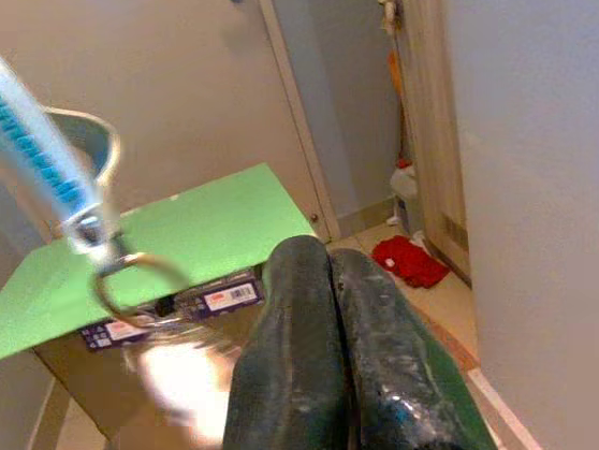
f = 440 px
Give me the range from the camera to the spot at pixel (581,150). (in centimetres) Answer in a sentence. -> Measured from the camera, the spot at pixel (581,150) is 45.0cm away.
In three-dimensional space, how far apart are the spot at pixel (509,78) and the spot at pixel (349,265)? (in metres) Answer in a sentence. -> Taking depth into account, the spot at pixel (509,78) and the spot at pixel (349,265) are 0.530m apart.
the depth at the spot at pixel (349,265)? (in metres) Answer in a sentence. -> The spot at pixel (349,265) has a depth from the camera of 0.084m.
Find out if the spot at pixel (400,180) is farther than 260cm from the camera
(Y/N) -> N
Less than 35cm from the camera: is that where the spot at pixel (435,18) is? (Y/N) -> N
